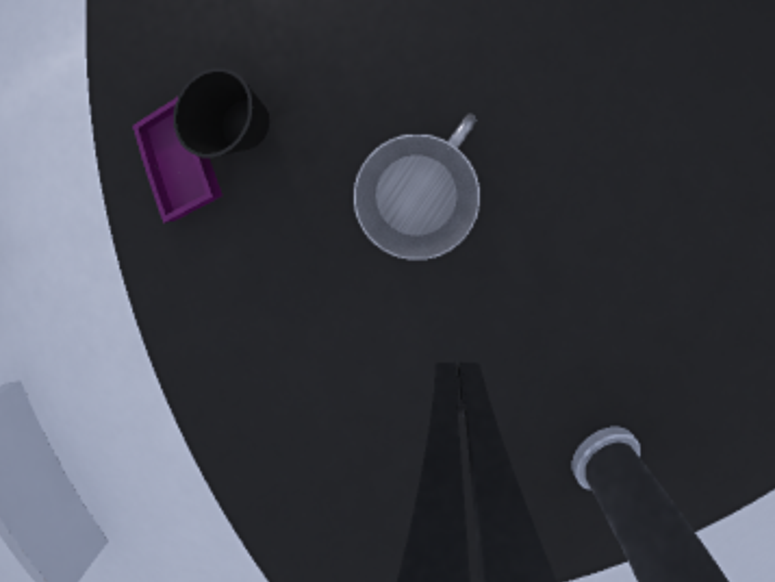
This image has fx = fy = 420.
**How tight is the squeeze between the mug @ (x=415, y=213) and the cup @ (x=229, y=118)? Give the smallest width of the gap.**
10.3 cm

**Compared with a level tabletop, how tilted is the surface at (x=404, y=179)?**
0°

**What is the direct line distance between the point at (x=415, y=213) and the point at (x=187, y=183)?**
24.3 cm

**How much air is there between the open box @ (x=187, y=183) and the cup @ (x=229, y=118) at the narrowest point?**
1.9 cm

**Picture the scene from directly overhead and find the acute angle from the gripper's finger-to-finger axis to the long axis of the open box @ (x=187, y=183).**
68°

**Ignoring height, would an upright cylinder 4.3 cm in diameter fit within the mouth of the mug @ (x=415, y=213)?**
yep

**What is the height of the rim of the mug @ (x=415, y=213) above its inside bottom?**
7.9 cm

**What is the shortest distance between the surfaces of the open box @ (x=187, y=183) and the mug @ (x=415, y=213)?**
15.6 cm

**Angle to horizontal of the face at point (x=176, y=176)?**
1°

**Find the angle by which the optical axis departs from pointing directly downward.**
14°

